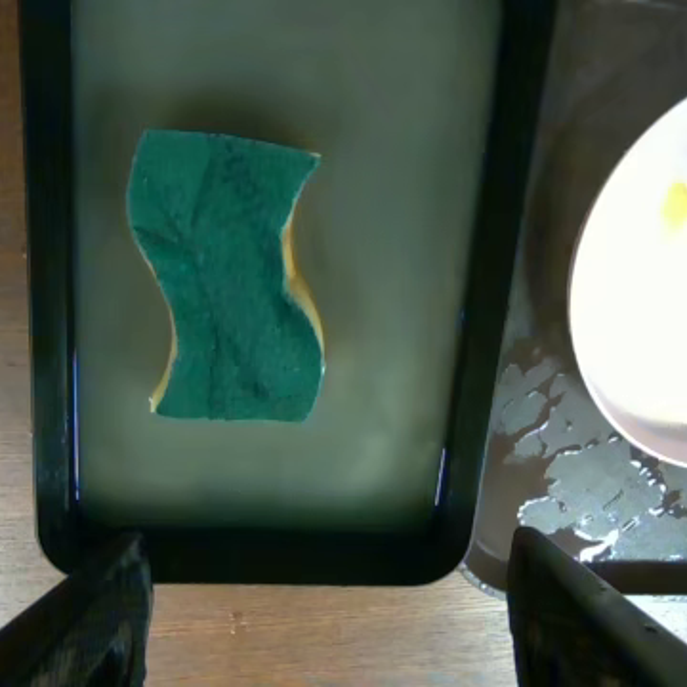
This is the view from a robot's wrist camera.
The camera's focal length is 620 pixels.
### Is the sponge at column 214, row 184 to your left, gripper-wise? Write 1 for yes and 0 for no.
1

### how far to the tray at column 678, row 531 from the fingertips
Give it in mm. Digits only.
312

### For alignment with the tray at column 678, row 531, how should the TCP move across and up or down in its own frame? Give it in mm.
188 right and 166 down

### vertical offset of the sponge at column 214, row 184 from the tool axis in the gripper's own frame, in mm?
23 up

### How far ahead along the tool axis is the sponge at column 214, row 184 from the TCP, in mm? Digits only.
169

